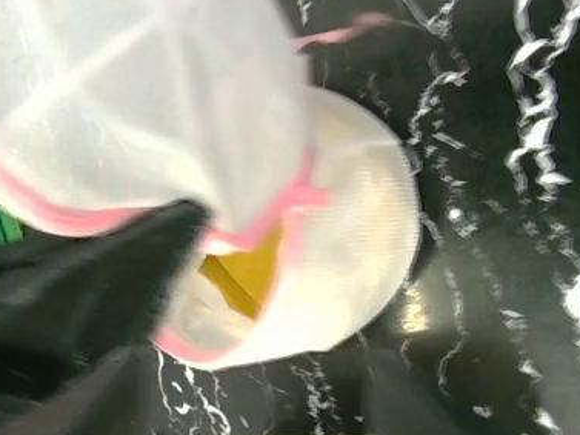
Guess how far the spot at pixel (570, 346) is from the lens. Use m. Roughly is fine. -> That's 0.36 m.
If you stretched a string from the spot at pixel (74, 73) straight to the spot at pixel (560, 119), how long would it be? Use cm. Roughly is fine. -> The distance is about 27 cm.
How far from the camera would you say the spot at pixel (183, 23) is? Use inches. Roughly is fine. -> Its depth is about 8 in.
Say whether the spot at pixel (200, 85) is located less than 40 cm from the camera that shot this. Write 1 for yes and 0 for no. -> 1
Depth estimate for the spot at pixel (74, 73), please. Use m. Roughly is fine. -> I'd say 0.17 m.
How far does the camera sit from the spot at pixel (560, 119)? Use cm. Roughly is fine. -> That's 35 cm.
